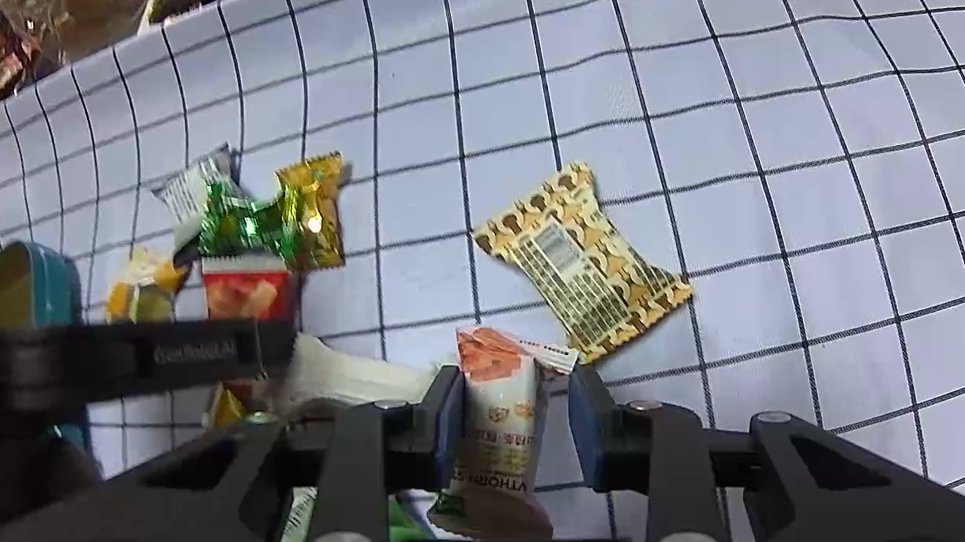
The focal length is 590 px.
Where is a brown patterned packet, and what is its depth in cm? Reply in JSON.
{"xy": [607, 297], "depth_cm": 20.5}
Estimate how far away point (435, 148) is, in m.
0.262
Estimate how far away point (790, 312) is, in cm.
20.5
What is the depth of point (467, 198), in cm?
25.0
